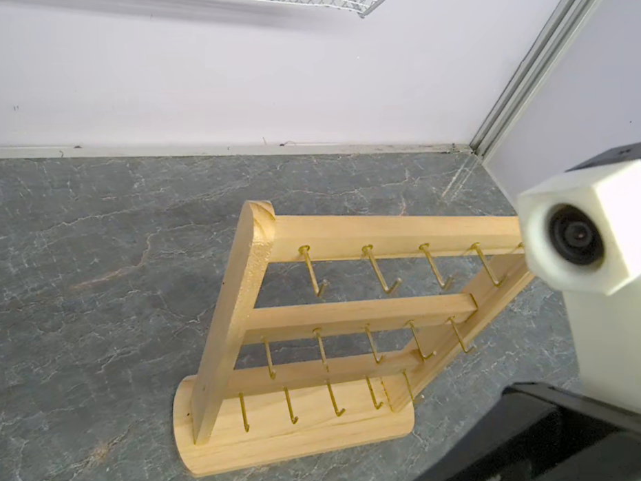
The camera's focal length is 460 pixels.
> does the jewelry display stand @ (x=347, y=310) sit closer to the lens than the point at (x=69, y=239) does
Yes.
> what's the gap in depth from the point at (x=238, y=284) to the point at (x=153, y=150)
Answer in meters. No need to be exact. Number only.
0.38
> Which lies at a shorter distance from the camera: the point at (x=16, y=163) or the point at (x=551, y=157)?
point at (x=16, y=163)
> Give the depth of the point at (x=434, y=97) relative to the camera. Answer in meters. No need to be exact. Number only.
0.82
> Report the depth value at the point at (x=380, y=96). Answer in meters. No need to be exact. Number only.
0.77
